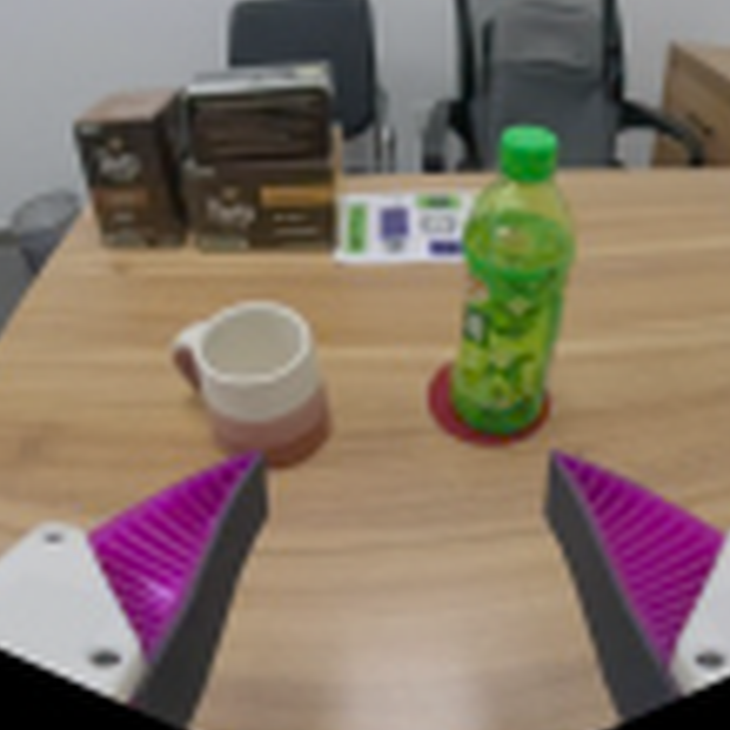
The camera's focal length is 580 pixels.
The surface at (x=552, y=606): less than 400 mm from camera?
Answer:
Yes
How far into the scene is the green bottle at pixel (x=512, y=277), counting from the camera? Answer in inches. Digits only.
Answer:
11.9
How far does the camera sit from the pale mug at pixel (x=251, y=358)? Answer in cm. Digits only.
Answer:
40.8
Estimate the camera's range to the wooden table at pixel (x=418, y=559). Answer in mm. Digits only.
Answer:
336
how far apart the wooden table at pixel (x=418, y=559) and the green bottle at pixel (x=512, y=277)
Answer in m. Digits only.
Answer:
0.173
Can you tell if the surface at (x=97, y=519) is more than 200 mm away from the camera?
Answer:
Yes
